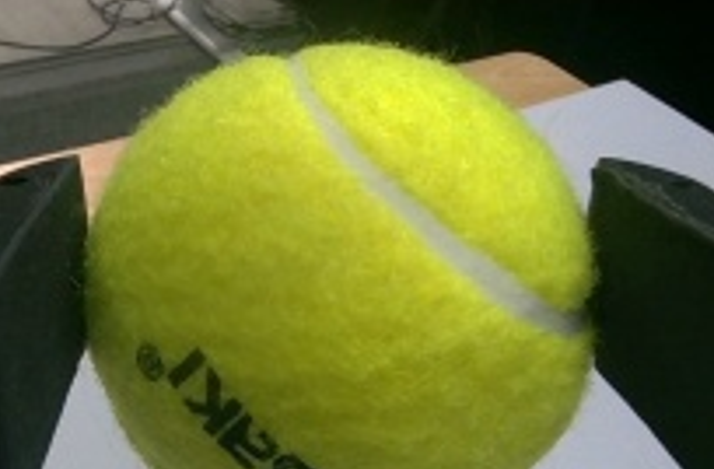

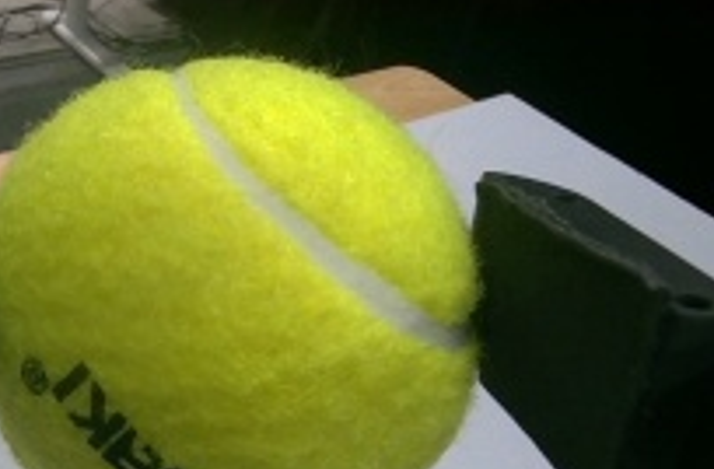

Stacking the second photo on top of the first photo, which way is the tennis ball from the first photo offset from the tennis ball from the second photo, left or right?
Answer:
right
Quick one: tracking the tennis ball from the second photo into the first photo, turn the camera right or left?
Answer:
right
